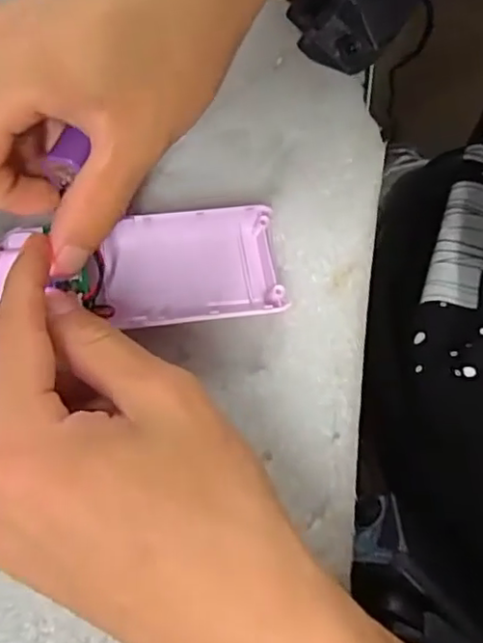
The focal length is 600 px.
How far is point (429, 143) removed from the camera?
0.885 m

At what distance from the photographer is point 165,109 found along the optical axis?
18.7cm

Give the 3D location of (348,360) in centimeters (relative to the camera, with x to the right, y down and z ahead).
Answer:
(3.9, 1.3, 23.7)

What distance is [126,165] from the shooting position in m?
0.190

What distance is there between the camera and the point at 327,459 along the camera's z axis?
0.226 metres

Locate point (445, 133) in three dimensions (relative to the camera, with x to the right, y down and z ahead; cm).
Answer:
(29.1, -27.4, 87.9)

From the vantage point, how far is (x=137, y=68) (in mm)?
177

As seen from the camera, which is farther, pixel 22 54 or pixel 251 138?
pixel 251 138

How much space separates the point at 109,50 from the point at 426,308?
0.659 feet

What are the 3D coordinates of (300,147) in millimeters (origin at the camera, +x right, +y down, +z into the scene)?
(25, -74, 252)

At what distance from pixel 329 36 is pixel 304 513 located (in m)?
0.176

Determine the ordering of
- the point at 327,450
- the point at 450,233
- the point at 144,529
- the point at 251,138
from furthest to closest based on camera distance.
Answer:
the point at 450,233 → the point at 251,138 → the point at 327,450 → the point at 144,529

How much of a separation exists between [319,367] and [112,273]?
0.086 metres

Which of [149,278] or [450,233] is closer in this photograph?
[149,278]

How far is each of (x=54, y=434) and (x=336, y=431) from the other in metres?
0.111

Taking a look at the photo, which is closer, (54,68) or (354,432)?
(54,68)

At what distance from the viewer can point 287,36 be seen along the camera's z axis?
0.844 feet

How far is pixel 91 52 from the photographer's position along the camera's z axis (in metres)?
0.170

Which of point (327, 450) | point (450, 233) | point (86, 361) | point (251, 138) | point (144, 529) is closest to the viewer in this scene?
point (144, 529)

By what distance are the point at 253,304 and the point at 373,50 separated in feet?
0.355

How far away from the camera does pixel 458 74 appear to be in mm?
848

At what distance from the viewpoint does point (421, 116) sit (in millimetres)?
879

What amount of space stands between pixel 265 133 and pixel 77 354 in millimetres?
130
